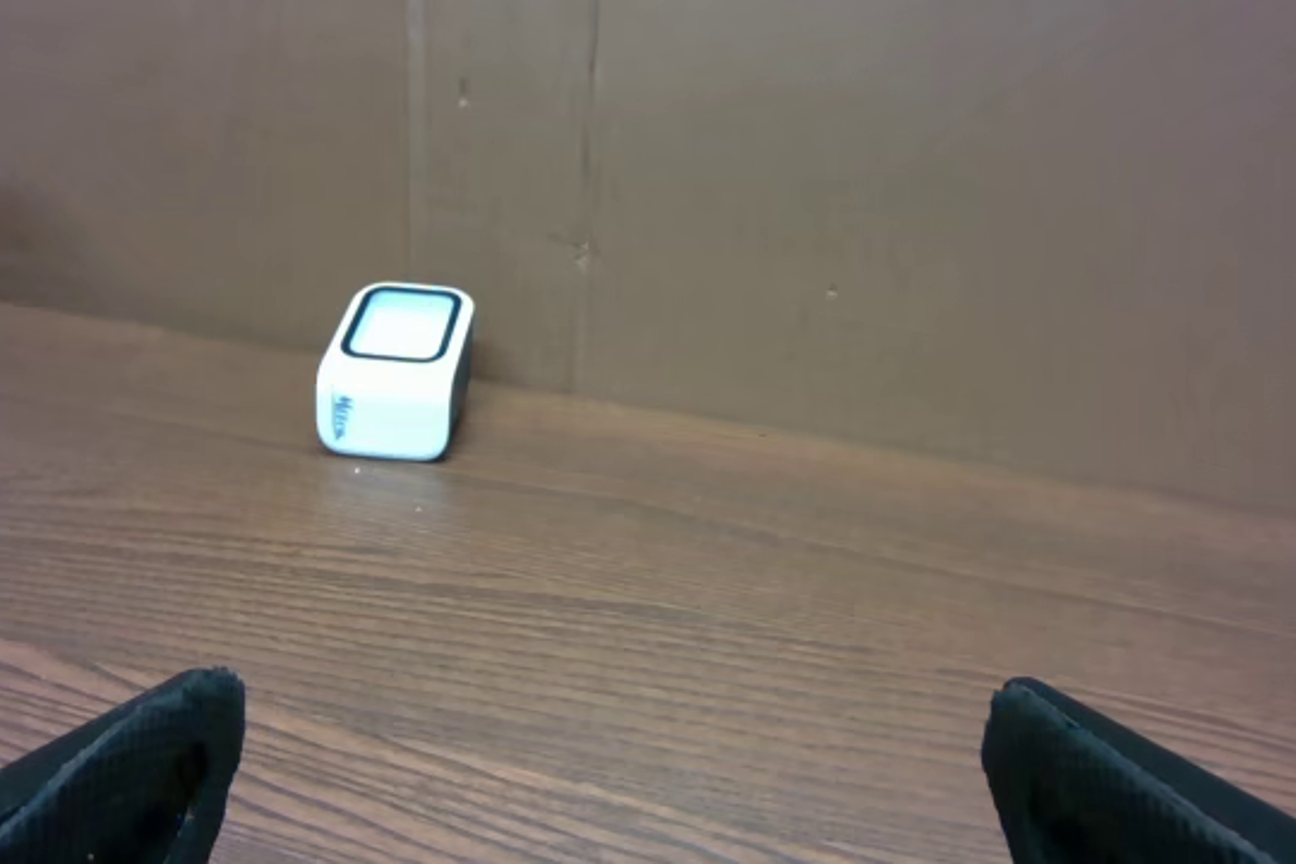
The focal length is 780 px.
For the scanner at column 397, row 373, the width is 94 mm.
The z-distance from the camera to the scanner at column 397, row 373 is 506 mm.
